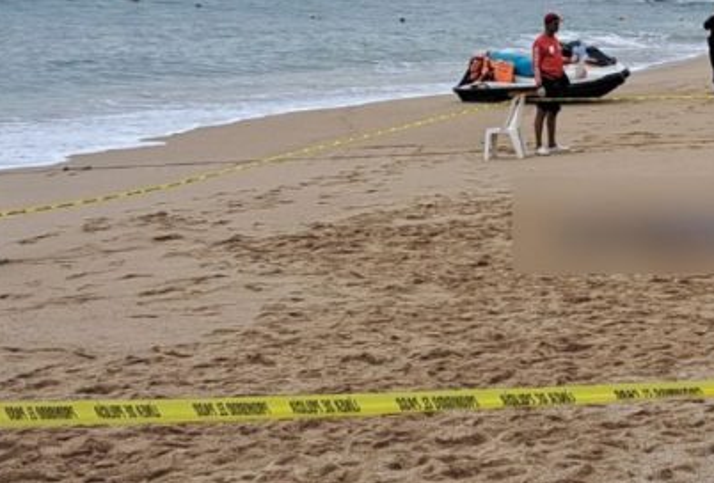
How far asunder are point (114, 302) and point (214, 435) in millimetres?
3455

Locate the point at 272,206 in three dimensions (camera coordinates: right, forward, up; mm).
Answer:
(-823, 14834, 339)

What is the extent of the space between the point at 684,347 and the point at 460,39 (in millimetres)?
36546

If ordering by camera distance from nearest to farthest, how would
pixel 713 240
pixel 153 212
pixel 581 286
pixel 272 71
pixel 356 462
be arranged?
pixel 713 240 → pixel 356 462 → pixel 581 286 → pixel 153 212 → pixel 272 71

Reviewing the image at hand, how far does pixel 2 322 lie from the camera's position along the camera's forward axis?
1051cm

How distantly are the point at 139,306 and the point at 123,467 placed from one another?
3618 mm

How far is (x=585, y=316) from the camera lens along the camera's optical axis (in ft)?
31.5

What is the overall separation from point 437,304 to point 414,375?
179cm

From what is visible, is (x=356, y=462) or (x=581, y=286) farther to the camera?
(x=581, y=286)

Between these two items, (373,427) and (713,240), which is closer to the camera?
(713,240)

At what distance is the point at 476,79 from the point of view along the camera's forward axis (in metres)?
23.6

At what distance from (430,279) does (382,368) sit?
2.45 meters

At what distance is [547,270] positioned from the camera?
3328 mm

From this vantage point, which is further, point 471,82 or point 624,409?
point 471,82

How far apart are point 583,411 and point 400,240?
5152mm

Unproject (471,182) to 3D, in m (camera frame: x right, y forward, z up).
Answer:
(1.21, 15.76, 0.63)

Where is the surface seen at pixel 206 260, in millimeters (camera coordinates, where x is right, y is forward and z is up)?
(-1213, 12288, -153)

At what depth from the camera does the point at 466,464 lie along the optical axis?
692 cm

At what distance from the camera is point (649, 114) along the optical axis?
70.6 ft

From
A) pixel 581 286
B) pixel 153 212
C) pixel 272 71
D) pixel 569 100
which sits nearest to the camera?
pixel 581 286

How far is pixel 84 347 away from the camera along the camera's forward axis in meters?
9.65

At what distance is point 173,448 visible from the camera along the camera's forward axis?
24.5ft

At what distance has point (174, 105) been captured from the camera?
92.9 feet
